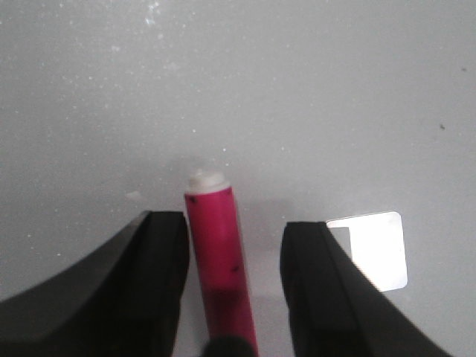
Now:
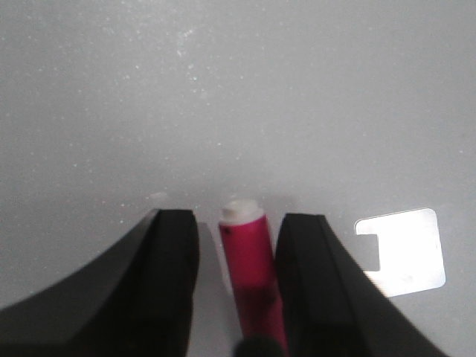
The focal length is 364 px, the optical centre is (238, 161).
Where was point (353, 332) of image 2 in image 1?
on the gripper
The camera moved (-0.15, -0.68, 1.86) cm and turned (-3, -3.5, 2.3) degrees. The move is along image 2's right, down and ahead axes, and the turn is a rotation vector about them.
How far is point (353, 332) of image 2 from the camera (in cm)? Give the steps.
Same point in image 1: it moves with the camera, so can't triangulate
Estimated depth: about 7.3 cm
